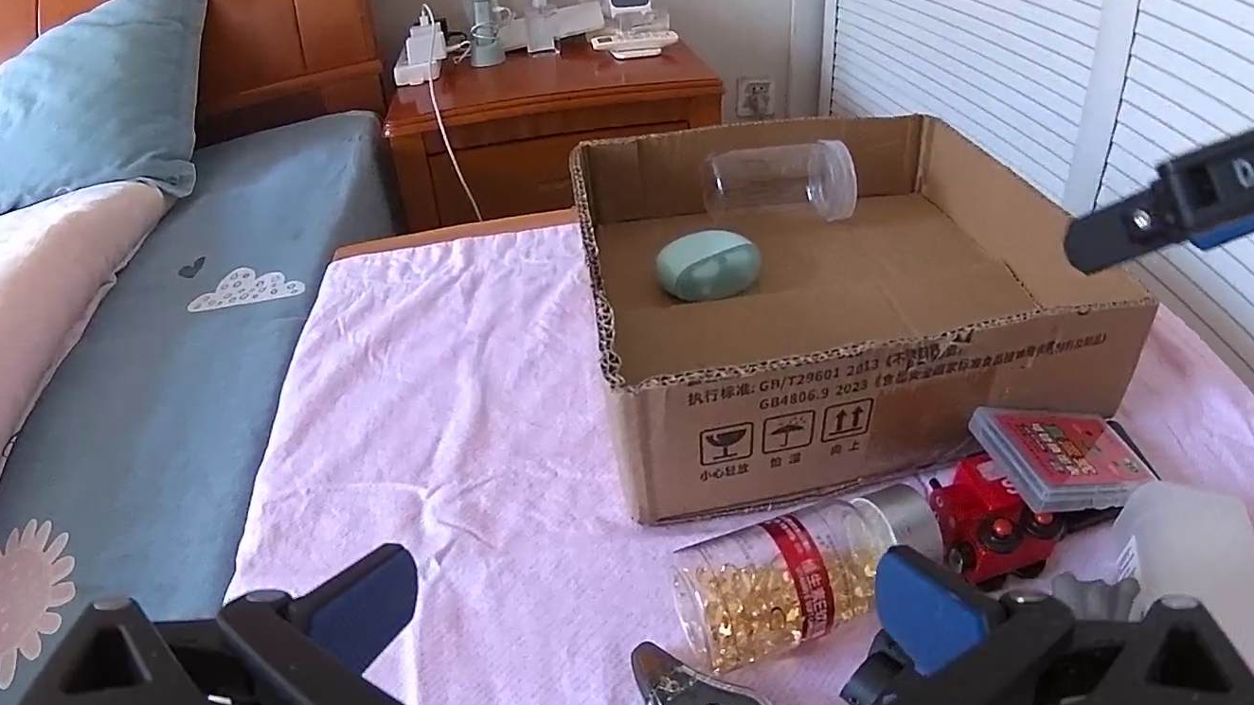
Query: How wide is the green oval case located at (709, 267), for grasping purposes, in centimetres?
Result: About 5.9 centimetres
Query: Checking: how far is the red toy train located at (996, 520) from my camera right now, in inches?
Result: About 9.4 inches
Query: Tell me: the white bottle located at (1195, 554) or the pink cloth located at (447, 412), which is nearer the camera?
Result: The white bottle
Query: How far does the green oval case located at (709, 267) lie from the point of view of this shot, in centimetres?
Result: About 37.3 centimetres
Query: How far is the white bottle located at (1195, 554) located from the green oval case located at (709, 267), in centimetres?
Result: About 27.6 centimetres
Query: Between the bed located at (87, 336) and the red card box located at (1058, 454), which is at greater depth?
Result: The bed
